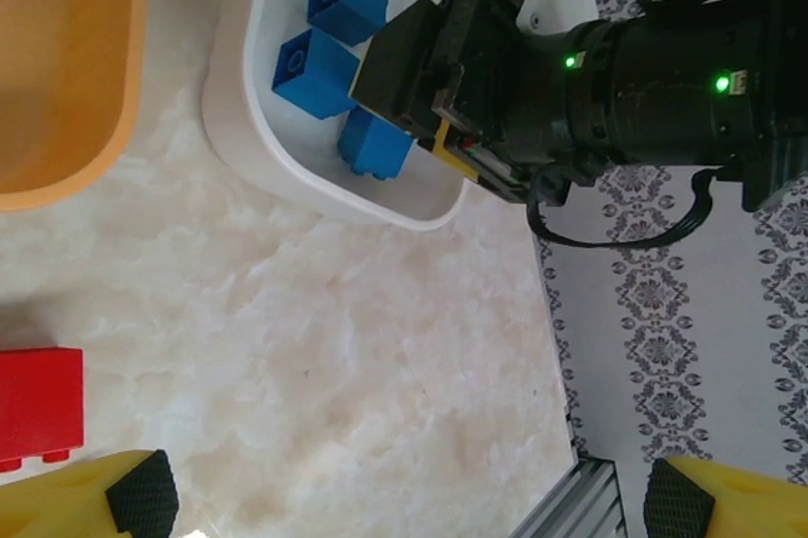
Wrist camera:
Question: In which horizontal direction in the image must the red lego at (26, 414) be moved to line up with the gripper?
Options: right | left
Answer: right

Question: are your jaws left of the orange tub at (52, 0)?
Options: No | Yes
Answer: No

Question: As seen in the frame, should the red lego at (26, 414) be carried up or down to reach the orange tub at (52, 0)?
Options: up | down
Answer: up

